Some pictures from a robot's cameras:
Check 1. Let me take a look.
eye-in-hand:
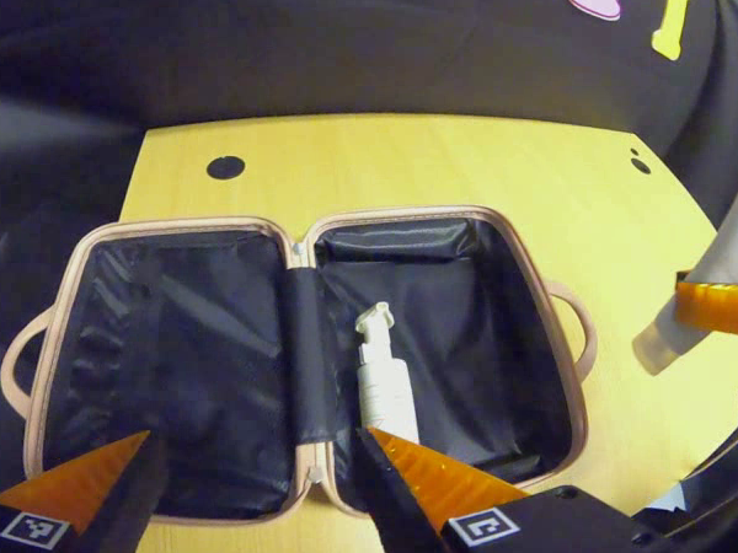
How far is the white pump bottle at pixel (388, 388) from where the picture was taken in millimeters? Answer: 320 mm
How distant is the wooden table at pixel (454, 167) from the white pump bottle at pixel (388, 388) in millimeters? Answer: 411 mm
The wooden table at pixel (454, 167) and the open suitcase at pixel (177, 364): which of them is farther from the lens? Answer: the wooden table
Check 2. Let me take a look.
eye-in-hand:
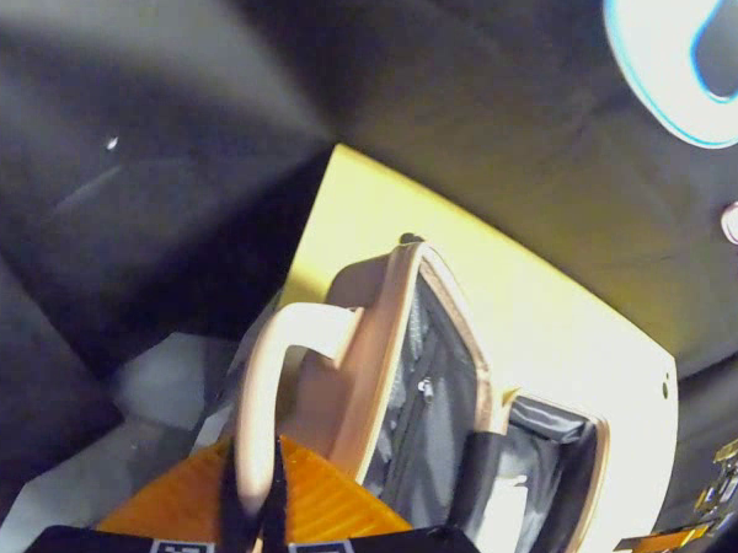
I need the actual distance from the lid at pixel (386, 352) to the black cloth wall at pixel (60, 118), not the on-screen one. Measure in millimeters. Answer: 338 mm
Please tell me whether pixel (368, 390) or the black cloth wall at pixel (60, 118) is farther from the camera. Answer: the black cloth wall at pixel (60, 118)
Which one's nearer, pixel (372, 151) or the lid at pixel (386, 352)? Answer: the lid at pixel (386, 352)
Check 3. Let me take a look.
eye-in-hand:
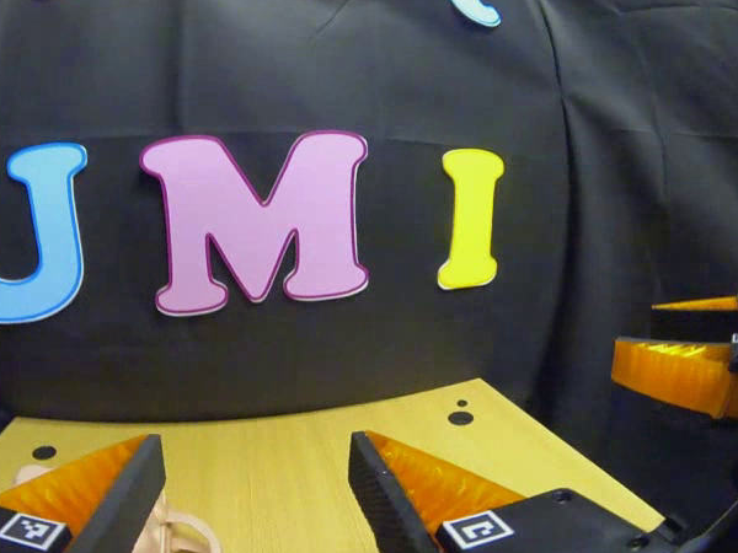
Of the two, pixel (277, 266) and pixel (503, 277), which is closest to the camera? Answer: pixel (277, 266)
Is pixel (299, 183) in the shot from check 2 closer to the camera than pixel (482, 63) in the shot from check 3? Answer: yes
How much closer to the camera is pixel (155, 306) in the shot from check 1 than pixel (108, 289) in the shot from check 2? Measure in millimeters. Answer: 163 mm
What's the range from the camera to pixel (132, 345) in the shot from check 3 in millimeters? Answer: 570 mm
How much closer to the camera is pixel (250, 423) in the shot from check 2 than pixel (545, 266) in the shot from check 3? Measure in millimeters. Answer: 776 mm
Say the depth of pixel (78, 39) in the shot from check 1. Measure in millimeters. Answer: 286 mm
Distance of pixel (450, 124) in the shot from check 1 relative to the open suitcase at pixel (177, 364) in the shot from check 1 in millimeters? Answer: 607 mm
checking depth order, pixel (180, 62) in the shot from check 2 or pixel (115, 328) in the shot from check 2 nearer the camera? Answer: pixel (180, 62) in the shot from check 2
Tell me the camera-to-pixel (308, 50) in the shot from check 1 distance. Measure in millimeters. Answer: 434 mm
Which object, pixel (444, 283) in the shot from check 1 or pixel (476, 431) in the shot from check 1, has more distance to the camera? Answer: pixel (444, 283) in the shot from check 1
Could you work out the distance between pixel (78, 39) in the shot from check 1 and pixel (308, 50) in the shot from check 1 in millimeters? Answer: 291 mm
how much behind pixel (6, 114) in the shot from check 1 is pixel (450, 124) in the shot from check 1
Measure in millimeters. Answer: 317 mm
